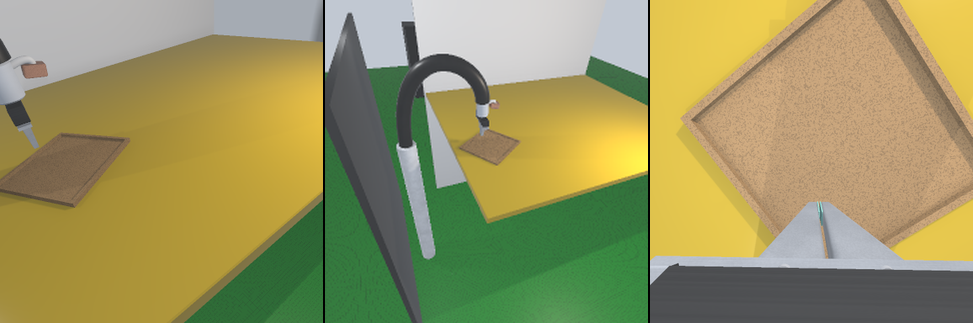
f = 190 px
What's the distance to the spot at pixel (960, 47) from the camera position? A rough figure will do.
176 millimetres
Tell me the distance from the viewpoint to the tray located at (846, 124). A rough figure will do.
184 millimetres
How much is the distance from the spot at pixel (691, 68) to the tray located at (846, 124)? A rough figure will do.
162 millimetres
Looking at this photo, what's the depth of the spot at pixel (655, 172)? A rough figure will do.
195 millimetres
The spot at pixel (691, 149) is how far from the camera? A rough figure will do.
191 millimetres
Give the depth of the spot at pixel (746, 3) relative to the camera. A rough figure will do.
169 millimetres
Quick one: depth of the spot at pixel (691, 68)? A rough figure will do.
178 millimetres
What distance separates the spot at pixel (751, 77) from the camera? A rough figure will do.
176 millimetres
